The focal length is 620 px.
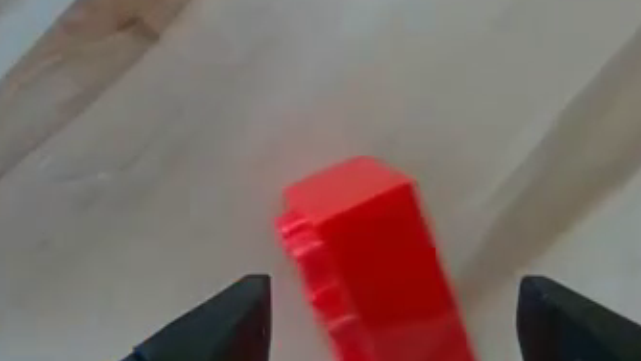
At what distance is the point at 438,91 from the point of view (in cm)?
14.2

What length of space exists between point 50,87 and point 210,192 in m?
0.04

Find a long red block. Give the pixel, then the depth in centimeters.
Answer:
(396, 321), 11.2 centimeters

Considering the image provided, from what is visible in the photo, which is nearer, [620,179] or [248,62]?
[248,62]

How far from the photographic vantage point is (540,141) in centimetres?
15.1

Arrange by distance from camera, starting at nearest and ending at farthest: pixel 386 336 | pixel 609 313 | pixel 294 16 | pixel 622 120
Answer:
pixel 609 313 < pixel 386 336 < pixel 294 16 < pixel 622 120

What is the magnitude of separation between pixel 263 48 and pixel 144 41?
2.4 cm

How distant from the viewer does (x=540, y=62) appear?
147mm

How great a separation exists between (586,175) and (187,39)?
10.2 cm

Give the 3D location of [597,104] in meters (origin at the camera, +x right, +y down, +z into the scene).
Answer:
(0.069, -0.019, 0.152)

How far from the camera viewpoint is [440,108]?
143mm

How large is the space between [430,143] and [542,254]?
43 mm

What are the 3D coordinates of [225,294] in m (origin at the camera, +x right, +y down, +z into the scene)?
(-0.014, 0.017, 0.095)

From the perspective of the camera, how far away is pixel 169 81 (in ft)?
0.42

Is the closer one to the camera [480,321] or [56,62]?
[56,62]

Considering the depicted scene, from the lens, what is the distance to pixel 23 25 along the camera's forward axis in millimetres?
121

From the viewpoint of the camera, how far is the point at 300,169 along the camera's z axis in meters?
0.14

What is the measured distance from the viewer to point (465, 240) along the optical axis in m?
0.15
